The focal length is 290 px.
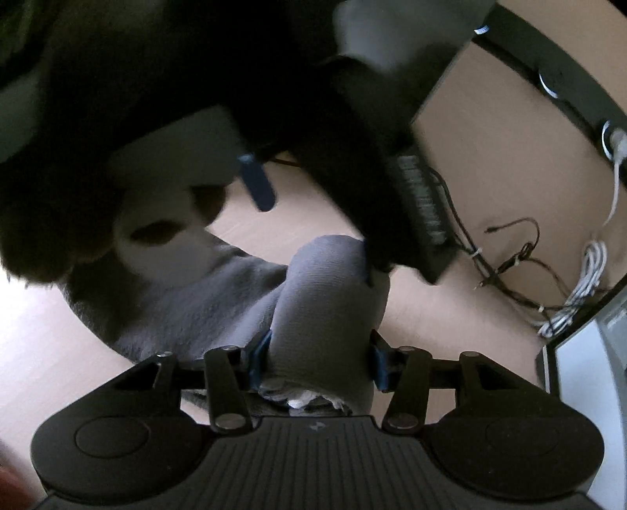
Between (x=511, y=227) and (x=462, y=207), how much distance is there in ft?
0.286

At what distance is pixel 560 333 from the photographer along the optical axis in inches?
13.94

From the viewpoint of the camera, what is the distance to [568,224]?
326 millimetres

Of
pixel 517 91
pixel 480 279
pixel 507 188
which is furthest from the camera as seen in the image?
pixel 480 279

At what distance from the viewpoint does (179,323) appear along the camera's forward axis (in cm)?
18.0

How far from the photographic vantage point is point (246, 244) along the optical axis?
275 mm

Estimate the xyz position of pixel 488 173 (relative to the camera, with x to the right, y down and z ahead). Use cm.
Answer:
(24.8, -13.6, 36.2)

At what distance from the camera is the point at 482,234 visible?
0.407 meters

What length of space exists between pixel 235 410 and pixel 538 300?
0.512 m

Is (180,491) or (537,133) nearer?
(180,491)

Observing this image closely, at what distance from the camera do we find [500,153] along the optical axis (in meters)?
0.340

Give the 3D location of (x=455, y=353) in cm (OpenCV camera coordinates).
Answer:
(15.2, 9.6, 29.3)

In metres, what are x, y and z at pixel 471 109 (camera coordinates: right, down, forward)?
(0.214, -0.220, 0.329)

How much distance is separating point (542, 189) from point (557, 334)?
0.254 meters

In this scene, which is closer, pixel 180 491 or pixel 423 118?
pixel 180 491

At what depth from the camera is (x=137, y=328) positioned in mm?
171

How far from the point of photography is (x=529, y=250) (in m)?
0.372

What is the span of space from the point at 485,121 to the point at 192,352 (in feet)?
1.432

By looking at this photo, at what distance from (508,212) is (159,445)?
0.470 meters

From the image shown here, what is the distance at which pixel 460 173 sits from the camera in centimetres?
38.3

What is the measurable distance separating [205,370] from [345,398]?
0.186 feet

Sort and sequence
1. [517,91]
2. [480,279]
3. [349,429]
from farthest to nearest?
[480,279] > [517,91] > [349,429]

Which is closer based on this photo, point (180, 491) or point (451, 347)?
point (180, 491)
